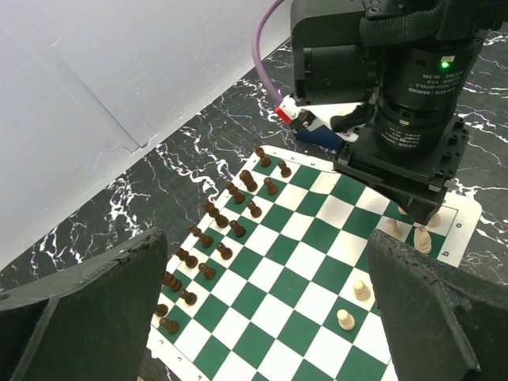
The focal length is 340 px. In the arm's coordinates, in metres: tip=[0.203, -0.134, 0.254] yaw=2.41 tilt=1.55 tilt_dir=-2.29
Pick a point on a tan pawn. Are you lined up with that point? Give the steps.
Tan pawn: at (346, 321)
Spot straight below the gripper: (355, 360)
Offset right in the image ≈ 0.000 m
Offset up in the image ≈ 0.032 m
Image right, in the arm's axes = (cos(yaw), sin(yaw)) = (cos(2.41), sin(2.41)) = (-0.744, 0.668)
Image up, in the arm's axes = (-sin(yaw), cos(yaw)) = (-0.668, -0.744)
Move = offset right * image right + offset up * image up = 0.000 * (-0.744, 0.668) + 0.032 * (-0.668, -0.744) = (-0.021, -0.024) m
New position = tip + move = (0.203, -0.134) + (-0.021, -0.024) = (0.182, -0.158) m
Distance to move = sqrt((-0.021)^2 + (-0.024)^2) = 0.032 m
Lined up (within 0.02 m)? 0.032 >= 0.02, so no
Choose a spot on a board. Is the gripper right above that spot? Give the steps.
Board: at (259, 332)
Spot straight below the gripper: (355, 360)
Offset right in the image ≈ -0.101 m
Offset up in the image ≈ 0.036 m
Image right, in the arm's axes = (cos(yaw), sin(yaw)) = (cos(2.41), sin(2.41)) = (-0.744, 0.668)
Image up, in the arm's axes = (-sin(yaw), cos(yaw)) = (-0.668, -0.744)
Move = offset right * image right + offset up * image up = -0.101 * (-0.744, 0.668) + 0.036 * (-0.668, -0.744) = (0.051, -0.094) m
New position = tip + move = (0.203, -0.134) + (0.051, -0.094) = (0.254, -0.228) m
Distance to move = sqrt(0.051^2 + (-0.094)^2) = 0.107 m
Lined up (within 0.02 m)? 0.107 >= 0.02, so no
